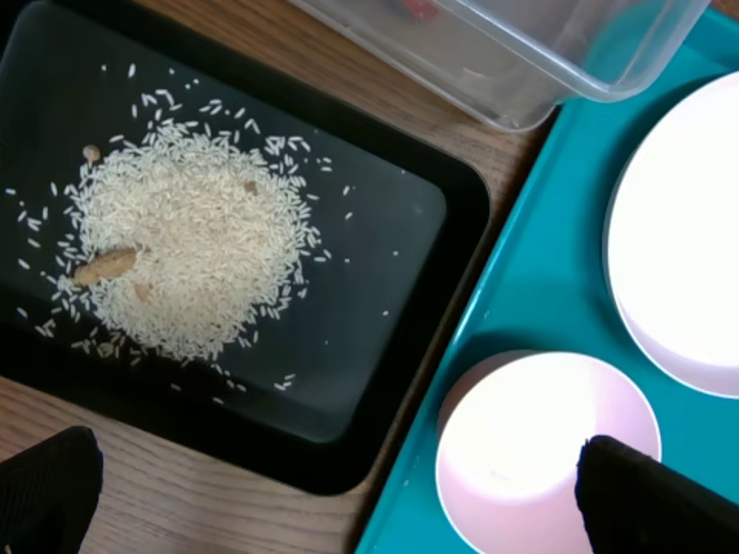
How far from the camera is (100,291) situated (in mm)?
264

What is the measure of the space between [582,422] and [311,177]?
210 millimetres

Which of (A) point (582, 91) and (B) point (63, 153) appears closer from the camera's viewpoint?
(A) point (582, 91)

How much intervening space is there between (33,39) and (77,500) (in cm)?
25.9

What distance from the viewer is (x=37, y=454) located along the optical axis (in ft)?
0.247

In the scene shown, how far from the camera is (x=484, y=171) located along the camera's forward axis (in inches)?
11.41

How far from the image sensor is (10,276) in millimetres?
258

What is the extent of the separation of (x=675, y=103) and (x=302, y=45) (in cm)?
21.6

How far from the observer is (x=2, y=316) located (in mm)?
260

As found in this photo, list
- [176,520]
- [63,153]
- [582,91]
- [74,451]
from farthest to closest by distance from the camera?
[176,520], [63,153], [582,91], [74,451]

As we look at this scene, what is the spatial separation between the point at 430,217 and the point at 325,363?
0.103 metres

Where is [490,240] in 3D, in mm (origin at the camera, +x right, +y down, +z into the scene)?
(69, -21, 293)

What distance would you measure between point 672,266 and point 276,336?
0.235m

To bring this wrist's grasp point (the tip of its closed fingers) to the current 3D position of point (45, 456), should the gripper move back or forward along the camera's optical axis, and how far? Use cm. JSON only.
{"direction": "back", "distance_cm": 1.9}

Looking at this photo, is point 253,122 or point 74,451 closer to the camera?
point 74,451

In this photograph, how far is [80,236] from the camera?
0.260m

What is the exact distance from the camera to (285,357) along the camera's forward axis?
0.934 feet

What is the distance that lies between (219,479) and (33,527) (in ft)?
0.775

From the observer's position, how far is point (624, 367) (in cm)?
31.4

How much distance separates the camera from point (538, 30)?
28.0 centimetres

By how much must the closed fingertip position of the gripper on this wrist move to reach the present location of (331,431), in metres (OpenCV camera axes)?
(-0.016, 0.057, 0.200)

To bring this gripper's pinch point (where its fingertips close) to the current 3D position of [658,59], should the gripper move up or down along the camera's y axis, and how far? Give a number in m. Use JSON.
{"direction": "up", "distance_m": 0.113}

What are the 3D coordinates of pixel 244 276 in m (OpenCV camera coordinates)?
(-0.070, 0.000, 0.274)

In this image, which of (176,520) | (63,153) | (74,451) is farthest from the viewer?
(176,520)

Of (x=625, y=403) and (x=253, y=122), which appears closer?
(x=253, y=122)

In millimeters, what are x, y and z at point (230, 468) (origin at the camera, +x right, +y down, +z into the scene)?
(-83, 114, 292)

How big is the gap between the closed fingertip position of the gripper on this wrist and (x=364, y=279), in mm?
193
